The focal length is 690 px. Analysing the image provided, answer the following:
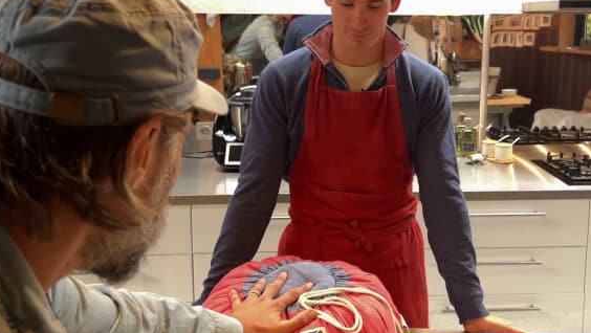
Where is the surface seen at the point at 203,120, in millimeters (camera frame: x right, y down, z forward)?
(-398, -200, 3050)

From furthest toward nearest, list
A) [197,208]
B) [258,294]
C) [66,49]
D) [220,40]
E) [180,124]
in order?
[220,40] → [197,208] → [258,294] → [180,124] → [66,49]

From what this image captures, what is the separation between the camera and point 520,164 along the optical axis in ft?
9.20

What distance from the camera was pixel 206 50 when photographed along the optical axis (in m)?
2.92

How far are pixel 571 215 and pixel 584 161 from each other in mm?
368

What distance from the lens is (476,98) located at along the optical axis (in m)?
3.01

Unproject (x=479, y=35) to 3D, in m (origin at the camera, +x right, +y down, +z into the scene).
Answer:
(0.80, -0.57, 2.92)

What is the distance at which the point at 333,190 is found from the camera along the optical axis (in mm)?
1612

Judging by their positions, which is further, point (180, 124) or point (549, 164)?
point (549, 164)

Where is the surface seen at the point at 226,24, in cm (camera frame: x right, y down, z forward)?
(-28, -59, 289)

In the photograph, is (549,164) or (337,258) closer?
(337,258)

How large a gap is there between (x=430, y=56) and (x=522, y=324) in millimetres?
1162

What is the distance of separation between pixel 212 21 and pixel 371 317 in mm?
2091

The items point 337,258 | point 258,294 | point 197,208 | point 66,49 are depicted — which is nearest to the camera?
point 66,49

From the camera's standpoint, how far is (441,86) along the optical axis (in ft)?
5.17

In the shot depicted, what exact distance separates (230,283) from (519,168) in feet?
6.22

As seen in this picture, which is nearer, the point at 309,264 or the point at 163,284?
the point at 309,264

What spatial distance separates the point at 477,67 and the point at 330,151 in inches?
62.7

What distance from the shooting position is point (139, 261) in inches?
33.9

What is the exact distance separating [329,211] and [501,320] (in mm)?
506

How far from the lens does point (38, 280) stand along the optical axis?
0.72 meters

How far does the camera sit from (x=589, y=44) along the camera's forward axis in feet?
9.53

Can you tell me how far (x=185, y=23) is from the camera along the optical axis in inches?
27.8
